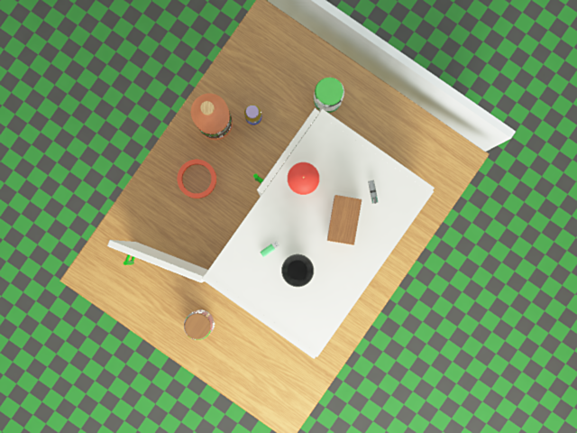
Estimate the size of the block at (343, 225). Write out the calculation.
Real size ≈ 9.9 cm
Edges: (340, 243), (348, 197)
Size in pixels = √((348 − 340)² + (243 − 197)²) = 47 px
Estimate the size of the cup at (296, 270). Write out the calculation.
Real size ≈ 7.0 cm
Edges: (281, 270), (314, 270)
Size in pixels = 314 − 281 = 33 px
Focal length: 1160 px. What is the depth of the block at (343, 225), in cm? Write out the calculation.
Depth = focal length × real size ÷ size in pixels = 1160 × 9.9 ÷ 47 = 244.3 cm
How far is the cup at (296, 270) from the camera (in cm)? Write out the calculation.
Depth = focal length × real size ÷ size in pixels = 1160 × 7.0 ÷ 33 = 246.1 cm
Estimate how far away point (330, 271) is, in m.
2.511
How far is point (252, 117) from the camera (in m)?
2.848
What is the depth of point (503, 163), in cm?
387.7
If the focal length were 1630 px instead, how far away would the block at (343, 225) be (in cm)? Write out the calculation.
Depth = focal length × real size ÷ size in pixels = 1630 × 9.9 ÷ 47 = 343.3 cm
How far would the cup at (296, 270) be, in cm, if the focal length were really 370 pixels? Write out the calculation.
Depth = focal length × real size ÷ size in pixels = 370 × 7.0 ÷ 33 = 78.5 cm
